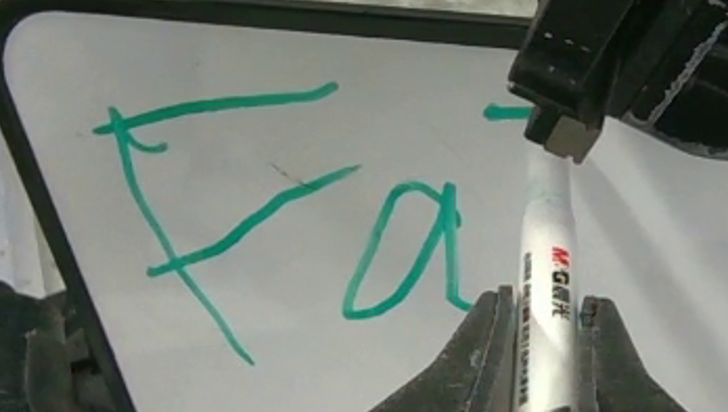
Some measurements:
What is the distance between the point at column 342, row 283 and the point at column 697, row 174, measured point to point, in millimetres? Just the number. 93
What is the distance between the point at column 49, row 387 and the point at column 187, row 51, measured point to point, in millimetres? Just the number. 195
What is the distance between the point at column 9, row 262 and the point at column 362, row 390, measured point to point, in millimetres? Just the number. 333
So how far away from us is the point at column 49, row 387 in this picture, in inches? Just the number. 14.1
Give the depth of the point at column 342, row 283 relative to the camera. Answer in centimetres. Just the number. 23.1
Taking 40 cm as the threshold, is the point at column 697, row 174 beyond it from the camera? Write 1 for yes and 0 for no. 0
